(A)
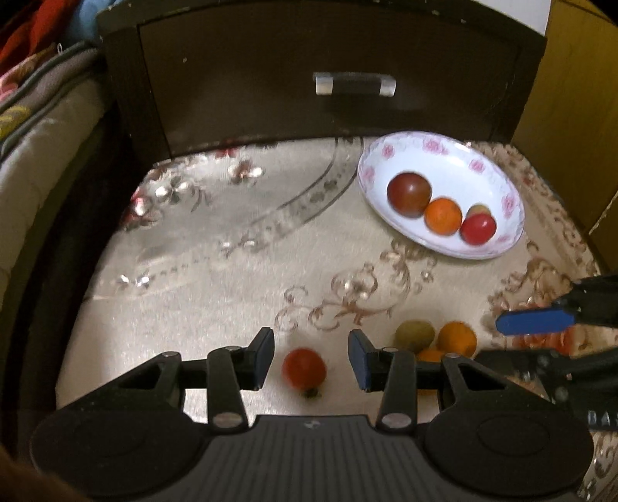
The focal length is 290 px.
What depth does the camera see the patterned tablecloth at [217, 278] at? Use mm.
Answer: 226 millimetres
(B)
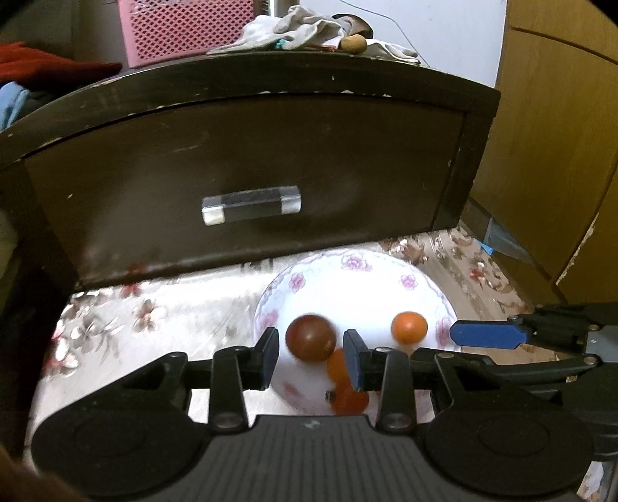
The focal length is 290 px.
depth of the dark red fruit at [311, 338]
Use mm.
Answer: 212 millimetres
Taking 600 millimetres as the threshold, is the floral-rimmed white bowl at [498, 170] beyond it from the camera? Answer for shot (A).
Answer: no
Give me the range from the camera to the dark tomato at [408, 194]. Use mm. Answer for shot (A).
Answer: 234 millimetres
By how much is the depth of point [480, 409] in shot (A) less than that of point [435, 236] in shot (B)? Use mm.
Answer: 286 millimetres
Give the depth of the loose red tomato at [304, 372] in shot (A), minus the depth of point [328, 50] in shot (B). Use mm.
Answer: -52 millimetres
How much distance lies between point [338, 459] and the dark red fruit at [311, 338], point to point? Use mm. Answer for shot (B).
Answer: 165 millimetres
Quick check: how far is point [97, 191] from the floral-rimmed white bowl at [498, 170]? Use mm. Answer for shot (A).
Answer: 446 millimetres
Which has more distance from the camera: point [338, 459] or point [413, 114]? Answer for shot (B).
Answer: point [413, 114]
